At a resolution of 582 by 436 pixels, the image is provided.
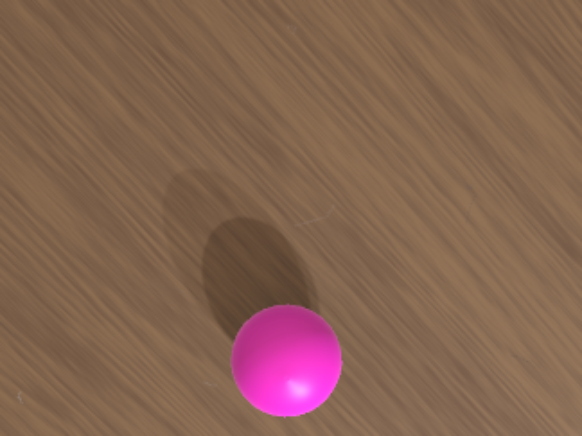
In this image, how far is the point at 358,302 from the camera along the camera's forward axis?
0.951ft

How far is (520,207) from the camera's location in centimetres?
28.6

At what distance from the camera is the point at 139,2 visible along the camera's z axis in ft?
0.902

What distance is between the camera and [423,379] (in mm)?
294

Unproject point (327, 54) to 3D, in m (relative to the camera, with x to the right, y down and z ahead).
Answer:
(0.013, -0.060, 0.278)

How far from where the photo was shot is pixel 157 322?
290 mm

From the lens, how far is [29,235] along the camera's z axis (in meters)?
0.286

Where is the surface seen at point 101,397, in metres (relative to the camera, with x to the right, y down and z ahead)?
(-0.074, 0.070, 0.294)

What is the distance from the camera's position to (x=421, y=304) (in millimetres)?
290

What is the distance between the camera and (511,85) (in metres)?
0.280
